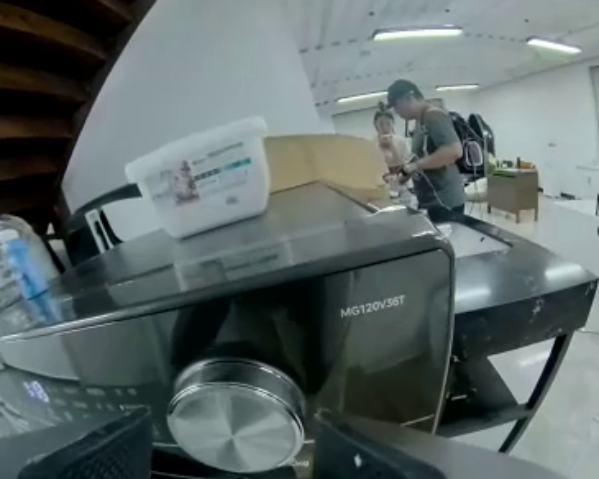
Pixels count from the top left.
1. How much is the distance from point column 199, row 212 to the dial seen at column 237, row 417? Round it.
Approx. 9 inches
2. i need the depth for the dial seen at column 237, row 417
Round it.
Approx. 3 inches
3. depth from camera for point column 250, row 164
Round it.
Approx. 10 inches
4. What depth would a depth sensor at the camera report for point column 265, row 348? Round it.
Approx. 4 inches
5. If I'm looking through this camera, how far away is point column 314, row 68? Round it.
Approx. 149 inches
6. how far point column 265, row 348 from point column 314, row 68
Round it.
Approx. 181 inches
